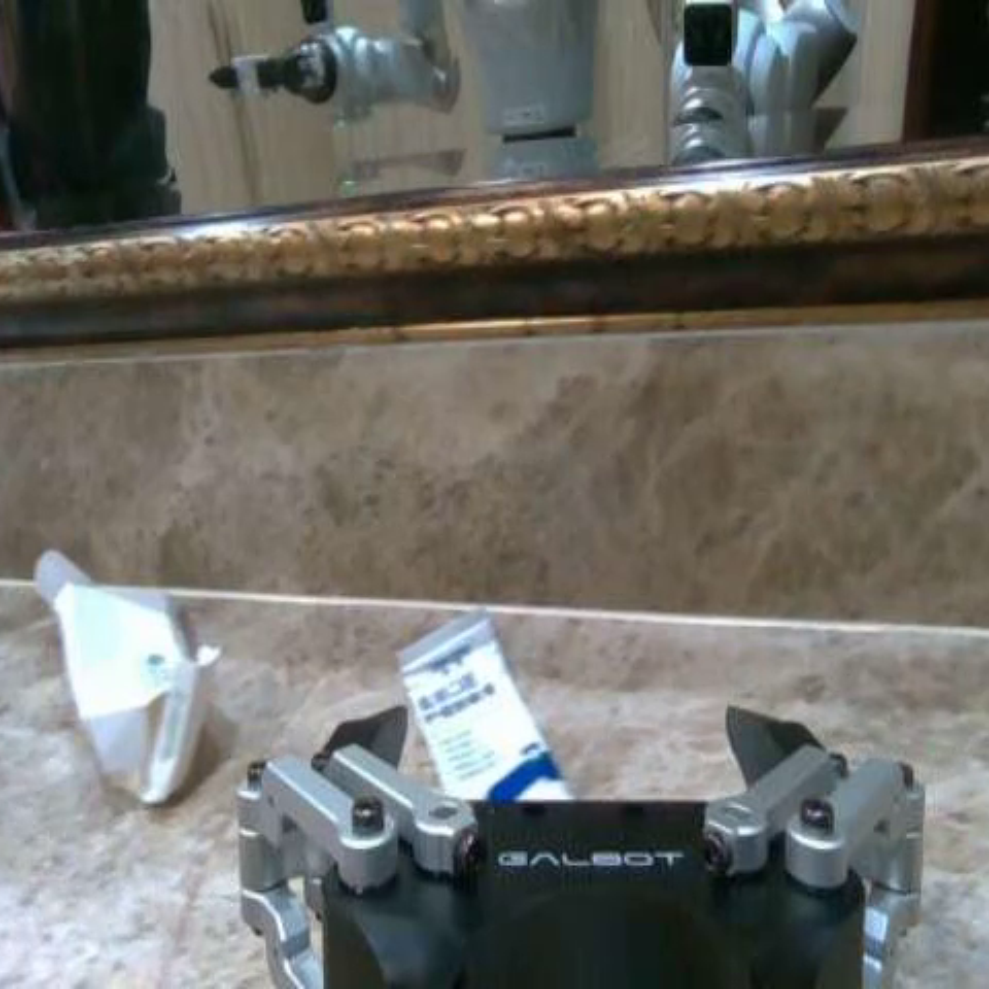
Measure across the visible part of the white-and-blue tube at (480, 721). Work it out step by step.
True size ≈ 4.9 cm
Edge pixels: (428, 746), (521, 703)
Size in pixels = √((521 - 428)² + (746 - 703)²) = 102 px
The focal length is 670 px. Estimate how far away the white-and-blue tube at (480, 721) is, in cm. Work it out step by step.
Depth = focal length · true size / size in pixels = 670 · 4.9 / 102 = 32.2 cm
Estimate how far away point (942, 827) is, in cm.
26.8
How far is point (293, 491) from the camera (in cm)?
40.5
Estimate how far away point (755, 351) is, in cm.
32.0
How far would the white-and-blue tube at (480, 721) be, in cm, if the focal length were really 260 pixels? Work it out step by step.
Depth = focal length · true size / size in pixels = 260 · 4.9 / 102 = 12.5 cm
